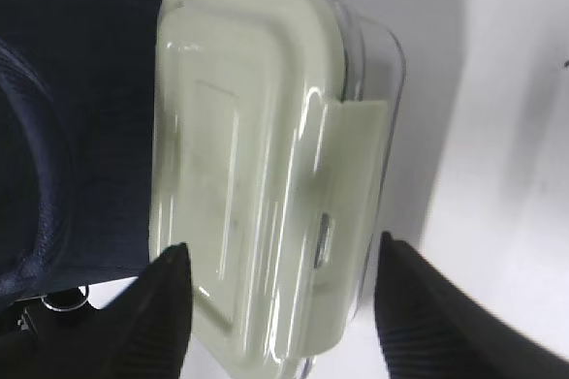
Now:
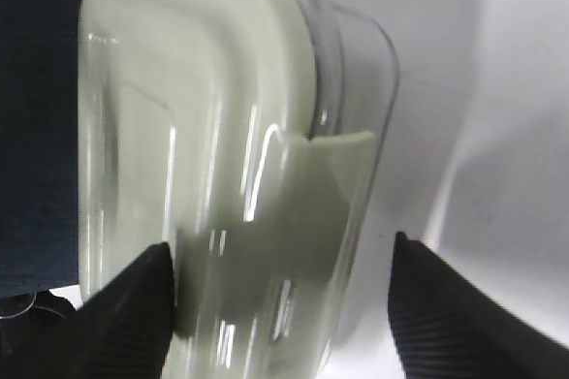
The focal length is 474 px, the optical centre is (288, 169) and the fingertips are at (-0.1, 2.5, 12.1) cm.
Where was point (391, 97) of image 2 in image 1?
[400, 84]
